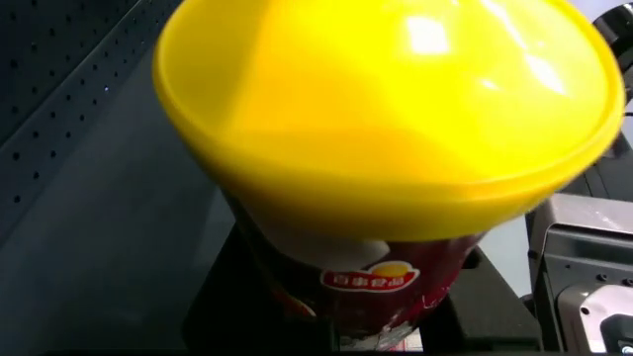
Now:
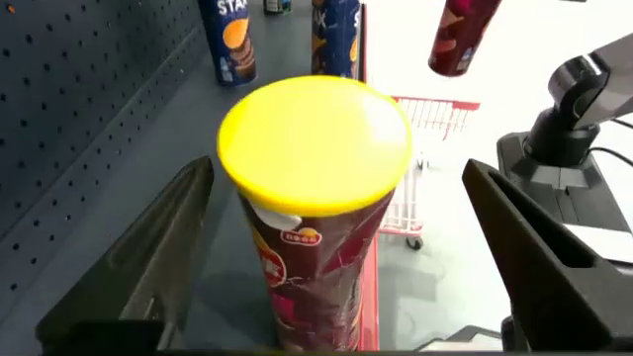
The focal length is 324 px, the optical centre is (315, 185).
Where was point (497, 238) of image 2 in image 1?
on the gripper
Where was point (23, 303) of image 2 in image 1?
out of view
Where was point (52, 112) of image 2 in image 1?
out of view
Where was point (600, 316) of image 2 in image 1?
on the gripper
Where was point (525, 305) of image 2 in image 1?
on the gripper
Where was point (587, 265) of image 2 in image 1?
on the gripper
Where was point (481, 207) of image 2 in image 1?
on the gripper
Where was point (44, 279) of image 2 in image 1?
out of view
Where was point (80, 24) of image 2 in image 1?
out of view
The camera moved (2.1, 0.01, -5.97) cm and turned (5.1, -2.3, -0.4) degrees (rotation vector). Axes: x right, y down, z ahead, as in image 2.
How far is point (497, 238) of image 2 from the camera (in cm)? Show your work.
Match in image 1: it moves with the camera, so can't triangulate
Depth by eye ~ 10.1 cm
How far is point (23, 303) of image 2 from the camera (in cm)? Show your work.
Match in image 1: out of view, so can't triangulate
Depth by eye ~ 28.5 cm
